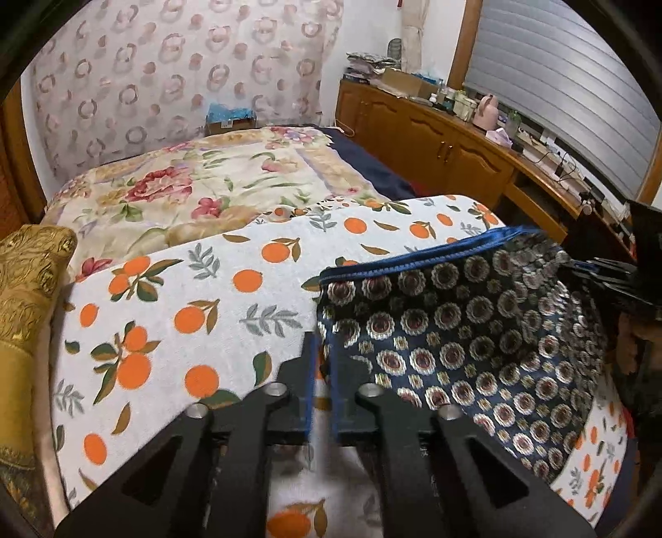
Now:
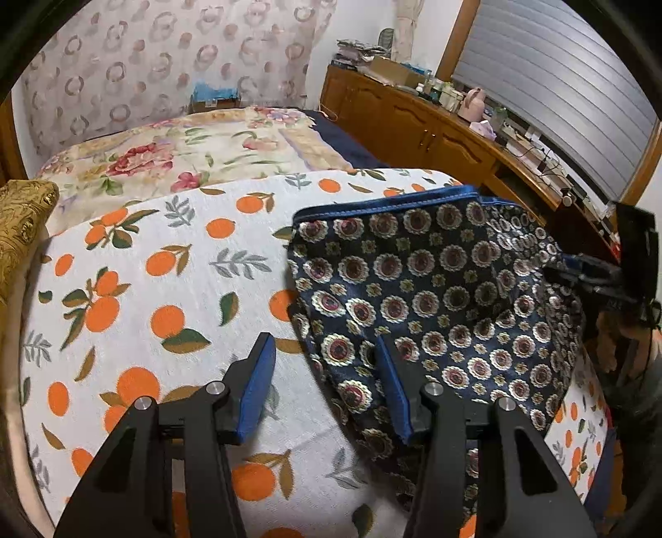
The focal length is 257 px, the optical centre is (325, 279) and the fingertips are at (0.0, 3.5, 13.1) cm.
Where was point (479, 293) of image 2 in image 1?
[504, 342]
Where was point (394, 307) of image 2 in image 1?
[422, 360]
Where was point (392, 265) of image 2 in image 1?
[419, 319]
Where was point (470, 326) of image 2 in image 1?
[495, 372]
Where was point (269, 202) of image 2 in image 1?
[295, 249]
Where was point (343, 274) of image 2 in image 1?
[371, 331]
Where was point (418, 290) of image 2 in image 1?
[444, 342]
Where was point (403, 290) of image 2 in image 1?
[429, 344]
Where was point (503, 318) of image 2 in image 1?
[527, 360]
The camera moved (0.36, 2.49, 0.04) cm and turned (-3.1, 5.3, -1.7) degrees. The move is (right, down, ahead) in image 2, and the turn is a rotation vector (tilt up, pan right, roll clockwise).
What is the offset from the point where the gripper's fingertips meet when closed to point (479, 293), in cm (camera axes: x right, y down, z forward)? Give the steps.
In image 1: (504, 342)
Lens distortion: too large to triangulate
Depth ~ 13.7 cm
Right of the camera ~ 9.5 cm
Down from the camera ~ 0.9 cm
Offset = (right, down, depth) - fingertips = (9.5, 0.9, 13.7) - (0.0, 3.5, 13.1) = (9.5, -2.6, 0.6) cm
If I closed now, would that point be between the fingertips? no
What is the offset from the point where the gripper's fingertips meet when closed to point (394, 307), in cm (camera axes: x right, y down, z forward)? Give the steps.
In image 1: (422, 360)
Lens distortion: too large to triangulate
Depth ~ 13.6 cm
Right of the camera ~ 3.8 cm
Down from the camera ~ 1.6 cm
Offset = (right, down, depth) - fingertips = (3.8, 1.6, 13.6) - (0.0, 3.5, 13.1) = (3.8, -1.9, 0.5) cm
If I closed now, would that point be between the fingertips? maybe
